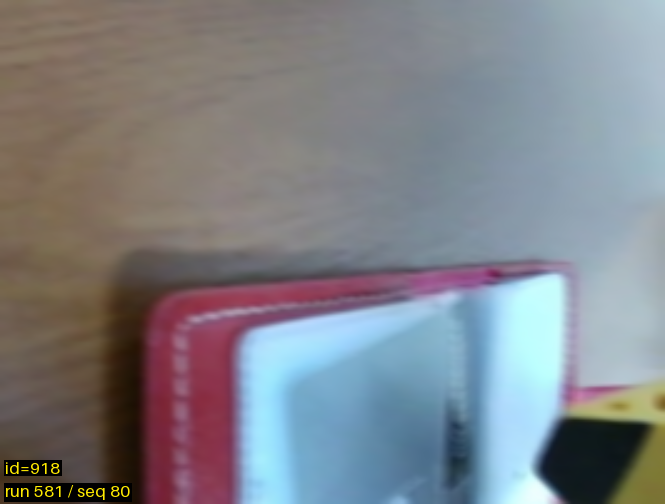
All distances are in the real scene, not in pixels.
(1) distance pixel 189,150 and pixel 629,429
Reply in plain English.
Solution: Best guess: 100 millimeters.
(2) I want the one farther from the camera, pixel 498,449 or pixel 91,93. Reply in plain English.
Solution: Pixel 498,449, it's more distant.
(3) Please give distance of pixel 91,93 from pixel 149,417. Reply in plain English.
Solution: They're about 40 millimeters apart.
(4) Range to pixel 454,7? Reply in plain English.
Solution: Roughly 155 millimeters from the viewpoint.
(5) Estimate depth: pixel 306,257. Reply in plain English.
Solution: The camera is 114 millimeters from pixel 306,257.
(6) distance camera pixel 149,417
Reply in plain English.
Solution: Roughly 86 millimeters from the viewpoint.
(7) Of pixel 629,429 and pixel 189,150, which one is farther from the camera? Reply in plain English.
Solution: Probably pixel 629,429.
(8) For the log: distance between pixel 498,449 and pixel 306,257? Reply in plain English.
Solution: About 77 millimeters apart.
